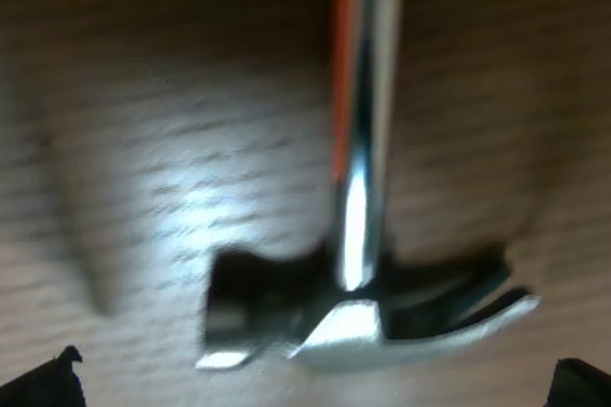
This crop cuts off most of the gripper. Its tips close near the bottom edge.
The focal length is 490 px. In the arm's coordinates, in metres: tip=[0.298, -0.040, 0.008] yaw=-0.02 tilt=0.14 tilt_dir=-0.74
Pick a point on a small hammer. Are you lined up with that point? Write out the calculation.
Small hammer: pixel (347, 311)
Where the gripper would land: (304, 355)
Offset right in the picture ≈ 0.009 m
Offset up in the picture ≈ 0.012 m
Picture right, in the arm's axes = (cos(yaw), sin(yaw)) = (cos(-0.02), sin(-0.02)) = (1.000, -0.020)
Picture up, in the arm's axes = (-sin(yaw), cos(yaw)) = (0.020, 1.000)
Move = offset right × picture right + offset up × picture up = 0.009 × (1.000, -0.020) + 0.012 × (0.020, 1.000) = (0.009, 0.012) m
Target = tip + move = (0.298, -0.040) + (0.009, 0.012) = (0.307, -0.028) m
Length of the move = √(0.009² + 0.012²) = 0.015 m
Lined up (within 0.02 m)? 0.015 < 0.02, so yes
